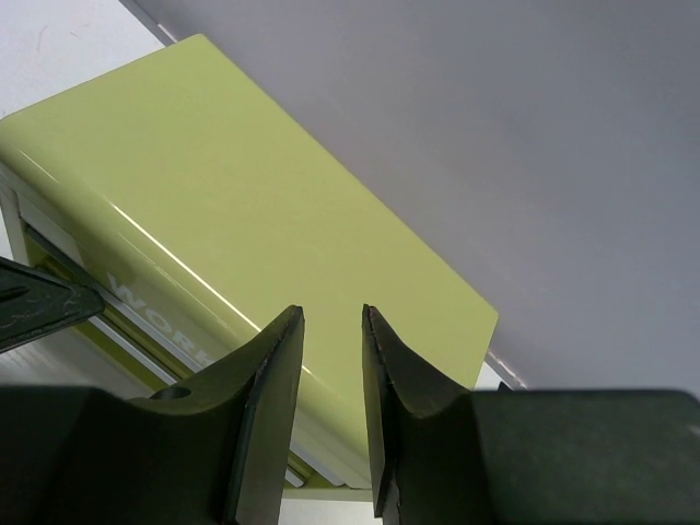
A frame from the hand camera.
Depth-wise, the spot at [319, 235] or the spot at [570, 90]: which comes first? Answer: spot at [319, 235]
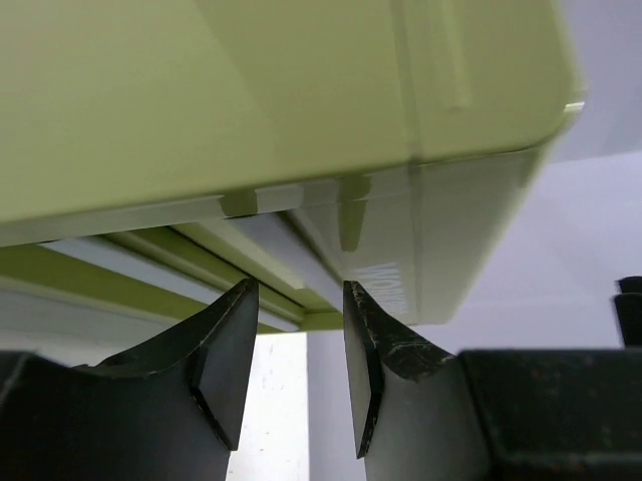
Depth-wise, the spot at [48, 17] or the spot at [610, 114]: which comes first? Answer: spot at [48, 17]
